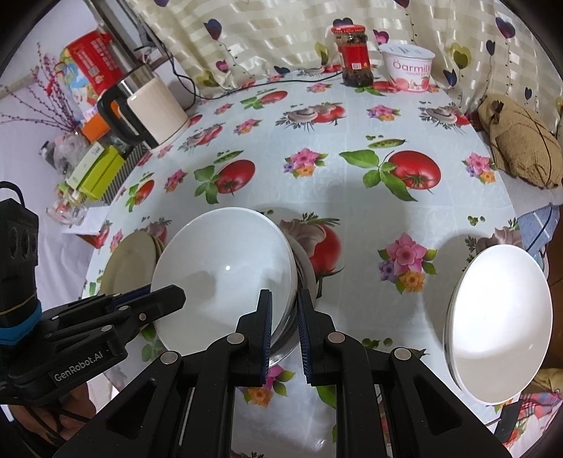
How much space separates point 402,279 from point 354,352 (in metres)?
0.126

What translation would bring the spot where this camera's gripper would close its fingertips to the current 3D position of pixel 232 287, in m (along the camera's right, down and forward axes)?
(-0.041, 0.003, 0.043)

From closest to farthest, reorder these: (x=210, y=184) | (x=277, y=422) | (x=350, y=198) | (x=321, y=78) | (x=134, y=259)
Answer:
(x=277, y=422) → (x=350, y=198) → (x=134, y=259) → (x=210, y=184) → (x=321, y=78)

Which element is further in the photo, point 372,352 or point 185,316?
point 185,316

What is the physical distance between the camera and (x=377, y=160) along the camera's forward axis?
23.3 centimetres

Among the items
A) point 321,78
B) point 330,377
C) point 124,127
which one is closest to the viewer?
point 330,377

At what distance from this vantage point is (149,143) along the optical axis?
0.445 m

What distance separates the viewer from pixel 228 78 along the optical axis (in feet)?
1.620

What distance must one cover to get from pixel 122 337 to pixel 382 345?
181 millimetres

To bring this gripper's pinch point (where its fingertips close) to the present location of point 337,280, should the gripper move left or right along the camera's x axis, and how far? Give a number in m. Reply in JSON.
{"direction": "right", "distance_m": 0.049}

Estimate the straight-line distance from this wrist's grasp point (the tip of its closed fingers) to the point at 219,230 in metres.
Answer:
0.074

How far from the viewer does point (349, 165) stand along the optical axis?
9.54 inches

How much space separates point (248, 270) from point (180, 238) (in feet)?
0.200

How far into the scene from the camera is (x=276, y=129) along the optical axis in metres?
0.328

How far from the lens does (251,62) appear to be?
0.423m

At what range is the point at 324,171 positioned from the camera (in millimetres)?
251

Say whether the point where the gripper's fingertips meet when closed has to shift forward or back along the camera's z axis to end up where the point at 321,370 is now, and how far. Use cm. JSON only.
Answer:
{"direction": "back", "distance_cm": 6.4}

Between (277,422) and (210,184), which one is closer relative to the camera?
(277,422)

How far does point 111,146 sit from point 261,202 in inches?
21.61

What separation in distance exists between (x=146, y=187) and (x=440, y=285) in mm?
523

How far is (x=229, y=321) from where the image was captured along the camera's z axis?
0.160 meters

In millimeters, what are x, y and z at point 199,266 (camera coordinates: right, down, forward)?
(-67, 22, 169)

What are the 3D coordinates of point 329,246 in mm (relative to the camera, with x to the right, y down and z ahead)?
(46, 6, 204)

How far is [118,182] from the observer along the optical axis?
0.468 meters

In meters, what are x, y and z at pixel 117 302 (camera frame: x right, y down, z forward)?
(-0.124, 0.048, 0.125)

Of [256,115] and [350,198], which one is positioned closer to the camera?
[350,198]

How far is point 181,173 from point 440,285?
0.422 meters
